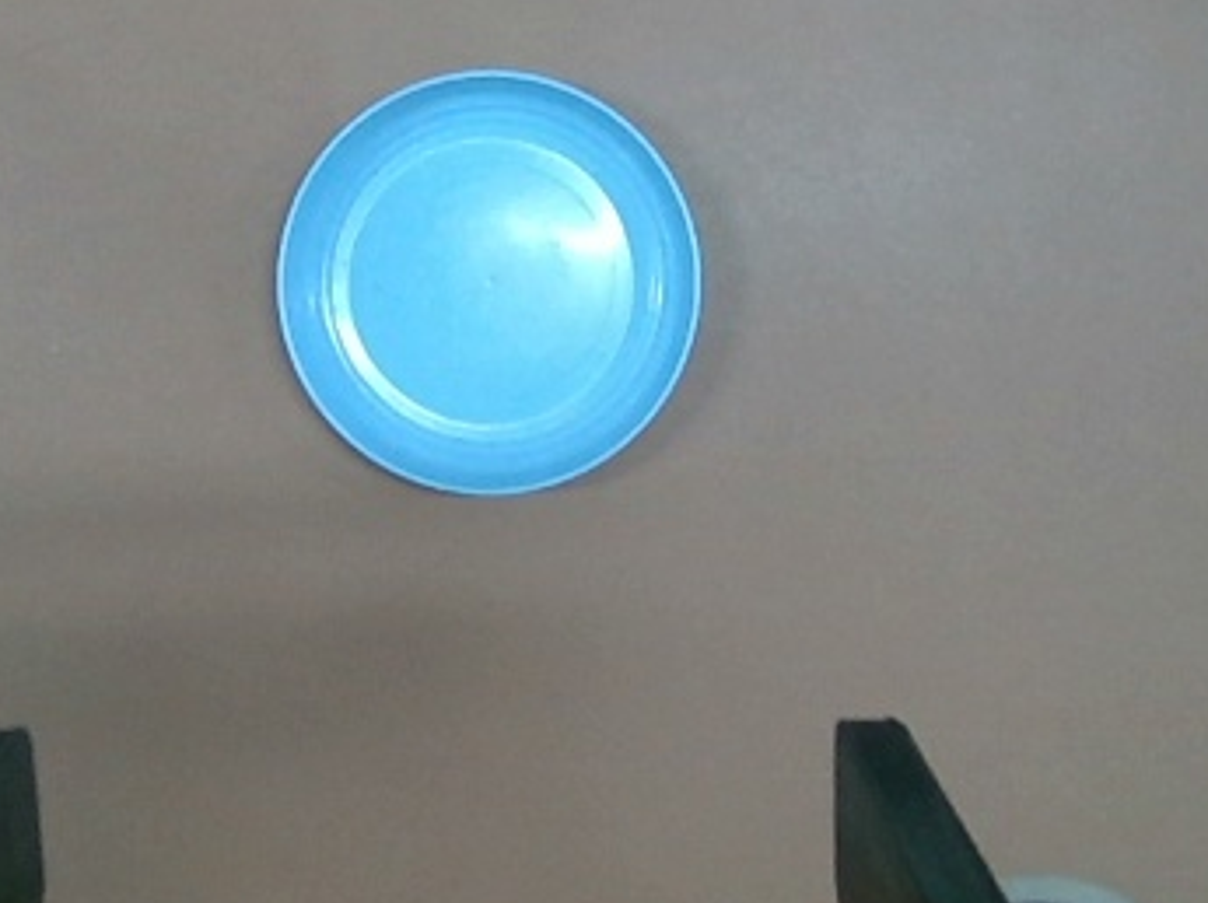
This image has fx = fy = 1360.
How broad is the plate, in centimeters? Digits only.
19.7
